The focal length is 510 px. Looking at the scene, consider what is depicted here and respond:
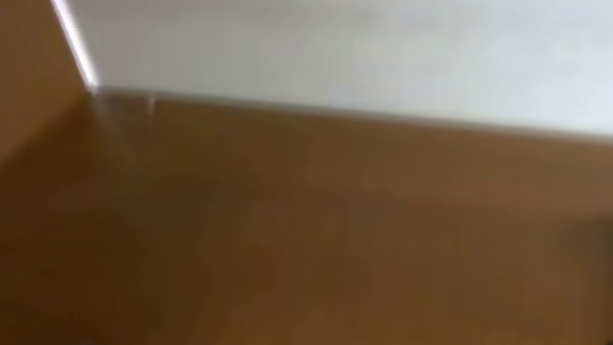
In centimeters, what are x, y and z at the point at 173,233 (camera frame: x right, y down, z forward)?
(-12.6, 5.9, 50.0)

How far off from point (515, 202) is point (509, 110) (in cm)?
14.7

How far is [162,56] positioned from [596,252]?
565 millimetres

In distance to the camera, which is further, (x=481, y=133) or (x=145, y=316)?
(x=481, y=133)

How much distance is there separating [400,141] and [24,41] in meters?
0.466

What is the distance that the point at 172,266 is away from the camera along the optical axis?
0.467 metres

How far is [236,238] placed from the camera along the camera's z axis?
19.19 inches

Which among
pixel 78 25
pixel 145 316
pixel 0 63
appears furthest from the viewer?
pixel 78 25

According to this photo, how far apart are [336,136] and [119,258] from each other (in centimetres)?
27.2

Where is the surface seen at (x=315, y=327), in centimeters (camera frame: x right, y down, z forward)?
(0.8, 12.3, 39.8)

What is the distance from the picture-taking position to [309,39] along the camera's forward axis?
0.609 metres

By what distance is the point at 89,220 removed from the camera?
1.732 feet

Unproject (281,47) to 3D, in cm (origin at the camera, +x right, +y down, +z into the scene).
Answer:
(-2.8, -15.1, 62.9)

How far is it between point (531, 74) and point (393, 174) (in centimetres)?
19.4

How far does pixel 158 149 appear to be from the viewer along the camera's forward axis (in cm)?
62.0

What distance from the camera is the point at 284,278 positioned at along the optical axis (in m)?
0.442

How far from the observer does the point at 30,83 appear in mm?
660

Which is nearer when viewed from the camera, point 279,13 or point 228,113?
point 279,13

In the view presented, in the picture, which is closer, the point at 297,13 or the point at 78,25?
the point at 297,13

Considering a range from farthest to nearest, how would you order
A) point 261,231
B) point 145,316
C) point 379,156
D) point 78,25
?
point 78,25 > point 379,156 > point 261,231 > point 145,316

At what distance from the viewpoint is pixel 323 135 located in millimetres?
613

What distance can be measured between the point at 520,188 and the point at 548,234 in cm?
6.9

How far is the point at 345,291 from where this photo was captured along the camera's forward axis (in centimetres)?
42.3
